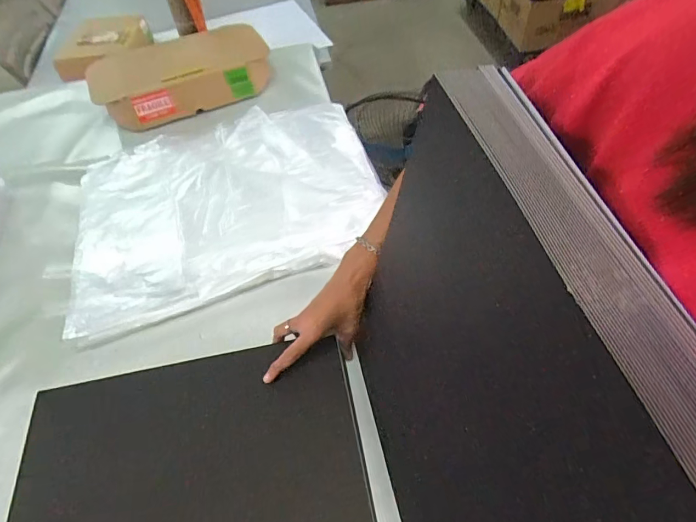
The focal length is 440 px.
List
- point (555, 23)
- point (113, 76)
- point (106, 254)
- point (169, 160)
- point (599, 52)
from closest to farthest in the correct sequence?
point (599, 52), point (106, 254), point (169, 160), point (113, 76), point (555, 23)

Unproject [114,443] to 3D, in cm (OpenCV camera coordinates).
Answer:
(-27.3, 21.4, 51.3)

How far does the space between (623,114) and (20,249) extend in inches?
31.85

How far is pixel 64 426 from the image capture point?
506 millimetres

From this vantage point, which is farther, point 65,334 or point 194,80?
point 194,80

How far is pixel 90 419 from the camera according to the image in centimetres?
51.6

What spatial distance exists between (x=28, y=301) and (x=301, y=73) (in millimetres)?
693

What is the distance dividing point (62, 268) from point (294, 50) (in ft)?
2.162

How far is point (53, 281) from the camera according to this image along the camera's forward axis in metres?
0.664

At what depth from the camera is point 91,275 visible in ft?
2.207

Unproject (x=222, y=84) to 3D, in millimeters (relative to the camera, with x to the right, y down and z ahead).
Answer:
(-260, -367, 908)

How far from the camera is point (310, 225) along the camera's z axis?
0.673m

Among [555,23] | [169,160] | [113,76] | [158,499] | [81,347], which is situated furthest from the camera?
[555,23]

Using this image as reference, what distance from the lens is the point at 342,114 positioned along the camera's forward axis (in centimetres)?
87.5

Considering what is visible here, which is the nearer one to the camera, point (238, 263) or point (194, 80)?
point (238, 263)

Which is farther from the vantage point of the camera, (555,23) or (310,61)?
(555,23)

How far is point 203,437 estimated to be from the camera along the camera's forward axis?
20.88 inches

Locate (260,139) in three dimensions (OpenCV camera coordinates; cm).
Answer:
(-16.3, -22.7, 81.8)

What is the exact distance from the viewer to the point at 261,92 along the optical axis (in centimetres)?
92.2

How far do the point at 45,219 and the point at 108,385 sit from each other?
1.196 feet

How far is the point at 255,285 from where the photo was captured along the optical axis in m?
0.643

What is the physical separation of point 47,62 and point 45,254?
27.11 inches

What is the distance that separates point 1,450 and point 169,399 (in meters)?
0.198
